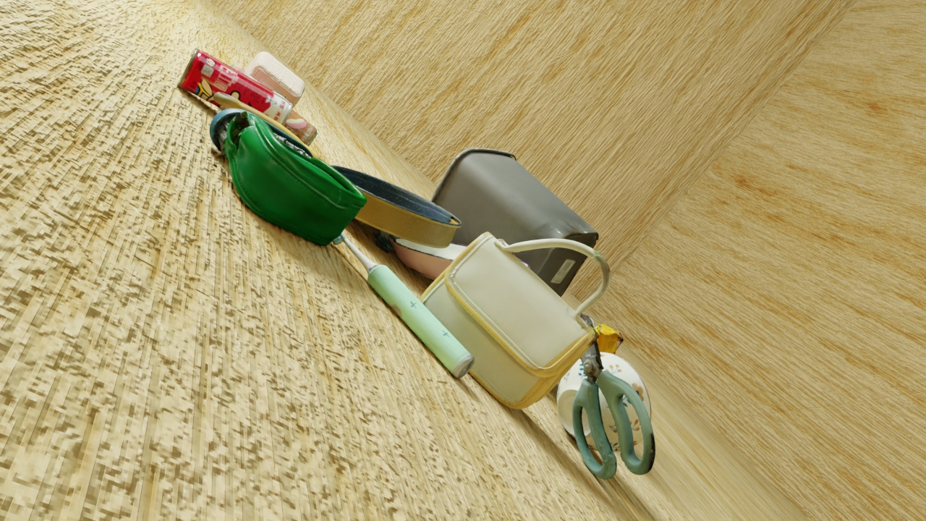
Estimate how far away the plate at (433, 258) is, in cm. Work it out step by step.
Edge pixels: (391, 240), (466, 247)
Physical size ≈ 10.4 cm
Apparent size = √((466 − 391)² + (247 − 240)²) = 75 px
Focal length ≈ 660 px
Depth = focal length × physical size / apparent size = 660 × 10.4 / 75 = 91.5 cm
